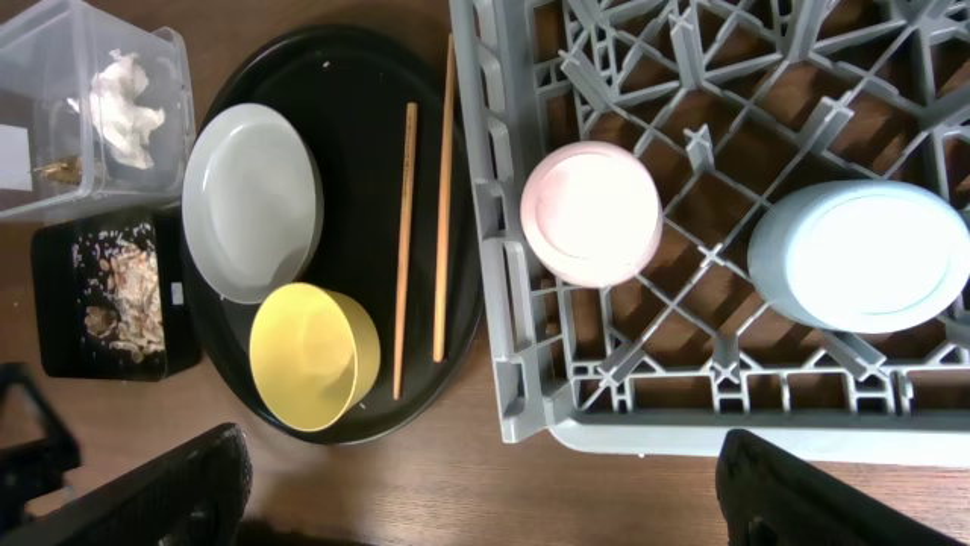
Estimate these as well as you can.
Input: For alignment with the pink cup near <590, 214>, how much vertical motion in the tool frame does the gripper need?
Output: 0.3 inches up
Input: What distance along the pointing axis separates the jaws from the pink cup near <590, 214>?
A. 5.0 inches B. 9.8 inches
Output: A
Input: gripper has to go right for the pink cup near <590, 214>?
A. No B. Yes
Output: B
